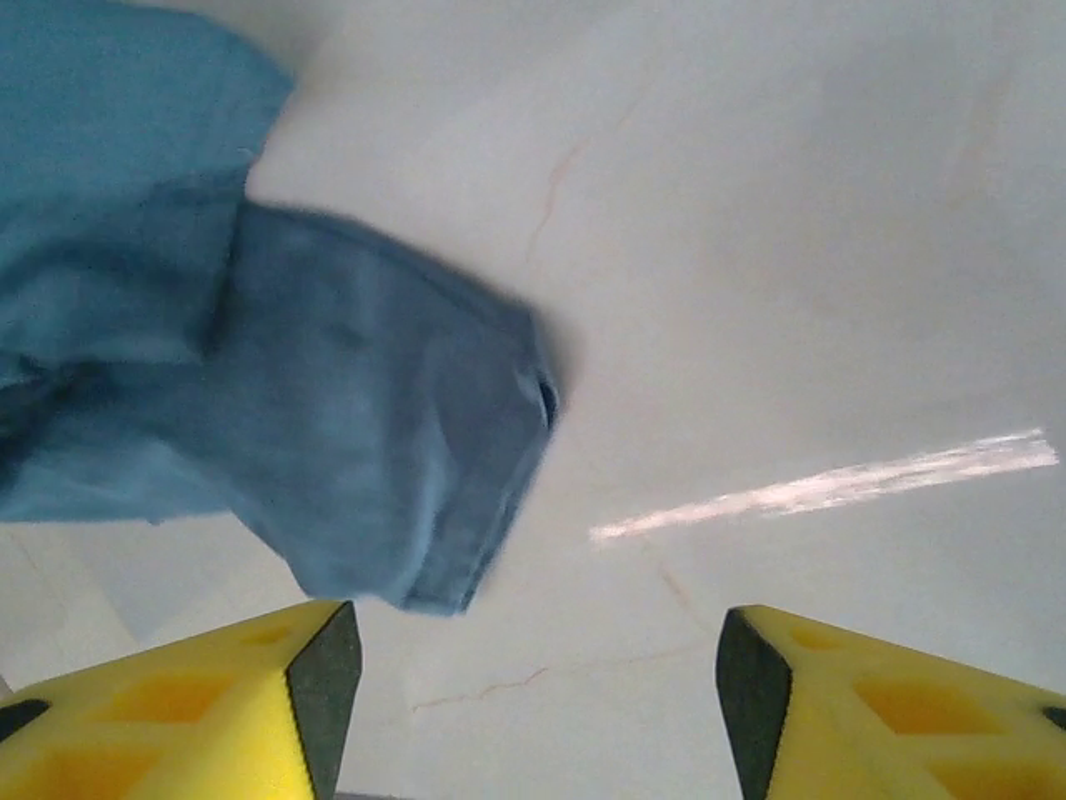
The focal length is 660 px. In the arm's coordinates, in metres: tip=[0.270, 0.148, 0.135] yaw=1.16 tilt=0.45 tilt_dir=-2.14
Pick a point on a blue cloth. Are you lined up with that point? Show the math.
Blue cloth: pixel (212, 350)
Going straight down, the gripper lands at: (712, 370)
Gap right in the picture ≈ -0.181 m
Gap up in the picture ≈ -0.011 m (measured in the arm's xy plane; from this camera angle, the point appears above the landing spot)
Picture right, in the arm's axes = (cos(yaw), sin(yaw)) = (cos(1.16), sin(1.16)) = (0.399, 0.917)
Picture up, in the arm's axes = (-sin(yaw), cos(yaw)) = (-0.917, 0.399)
Move = gap right × picture right + gap up × picture up = -0.181 × (0.399, 0.917) + (-0.011) × (-0.917, 0.399) = (-0.062, -0.170) m
Target = tip + move = (0.270, 0.148) + (-0.062, -0.170) = (0.208, -0.022) m
Length of the move = √((-0.062)² + (-0.170)²) = 0.181 m
Lined up (within 0.02 m)? 0.181 ≥ 0.02, so no
